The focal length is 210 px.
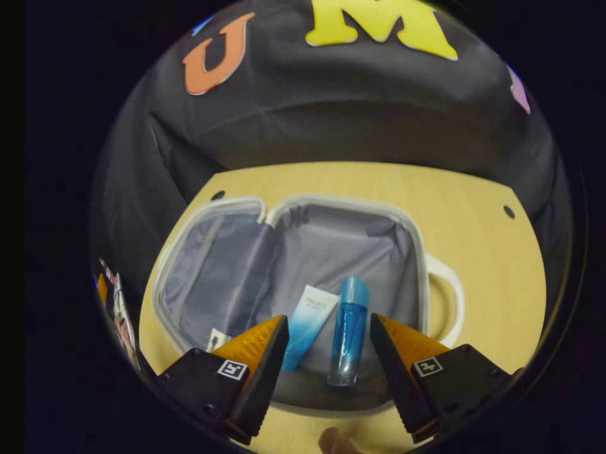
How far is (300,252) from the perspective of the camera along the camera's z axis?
33.6cm

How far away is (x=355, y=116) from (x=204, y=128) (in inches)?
19.97

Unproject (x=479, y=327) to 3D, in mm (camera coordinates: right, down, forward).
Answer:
(261, 178, 168)

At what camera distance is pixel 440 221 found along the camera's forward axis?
1.055 ft

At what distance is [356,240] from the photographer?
0.327m

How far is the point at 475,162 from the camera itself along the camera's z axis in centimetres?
36.3

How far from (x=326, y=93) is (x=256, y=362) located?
21.51 inches

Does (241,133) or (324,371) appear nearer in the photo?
(324,371)

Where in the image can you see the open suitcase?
(410, 239)

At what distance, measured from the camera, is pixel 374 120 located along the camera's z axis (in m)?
0.395

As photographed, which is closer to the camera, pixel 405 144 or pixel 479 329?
pixel 479 329

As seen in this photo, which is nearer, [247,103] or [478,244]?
[478,244]

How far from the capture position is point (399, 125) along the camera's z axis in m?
0.379

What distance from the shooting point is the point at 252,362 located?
3.03 inches

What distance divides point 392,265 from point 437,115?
0.411 m

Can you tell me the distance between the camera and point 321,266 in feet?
1.029

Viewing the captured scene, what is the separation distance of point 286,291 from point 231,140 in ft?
1.879

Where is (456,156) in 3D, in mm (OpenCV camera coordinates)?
(406, -224, 380)
